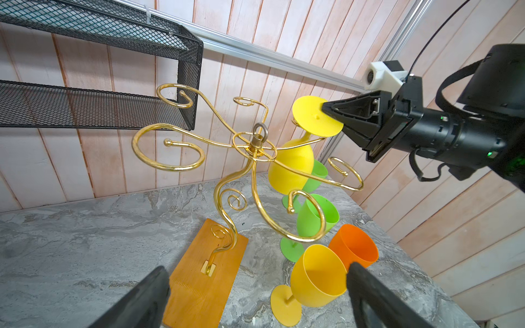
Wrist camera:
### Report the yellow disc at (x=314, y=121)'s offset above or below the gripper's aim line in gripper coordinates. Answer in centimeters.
up: 2.9 cm

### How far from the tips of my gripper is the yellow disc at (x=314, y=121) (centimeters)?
approx. 20.2 cm

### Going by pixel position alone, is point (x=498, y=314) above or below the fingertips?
below

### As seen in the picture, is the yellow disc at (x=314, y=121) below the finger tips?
no

